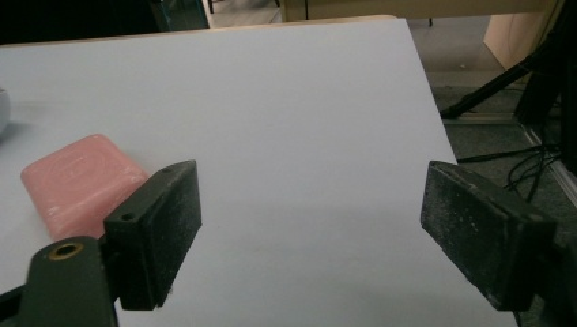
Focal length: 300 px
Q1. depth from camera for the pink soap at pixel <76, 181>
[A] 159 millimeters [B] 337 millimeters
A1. [A]

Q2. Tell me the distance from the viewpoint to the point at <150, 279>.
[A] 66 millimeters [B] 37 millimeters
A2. [A]

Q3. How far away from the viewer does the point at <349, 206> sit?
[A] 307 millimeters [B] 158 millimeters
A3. [B]

